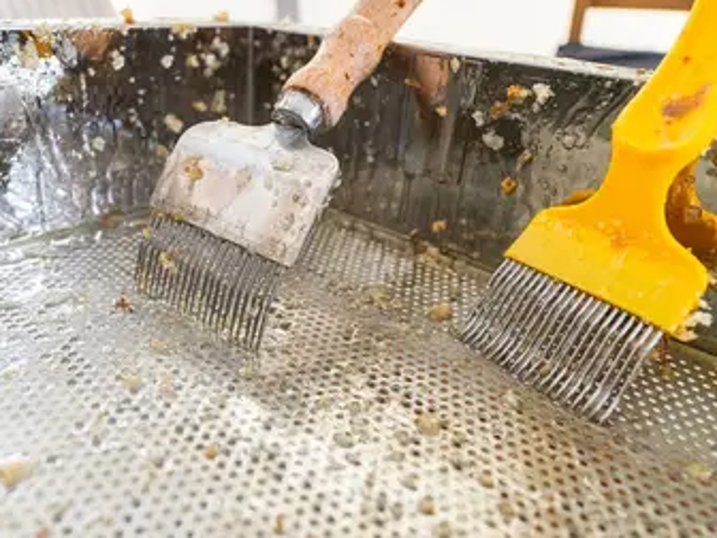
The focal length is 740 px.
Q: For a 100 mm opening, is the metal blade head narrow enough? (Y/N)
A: Y
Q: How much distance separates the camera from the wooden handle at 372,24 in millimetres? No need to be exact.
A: ~326 mm
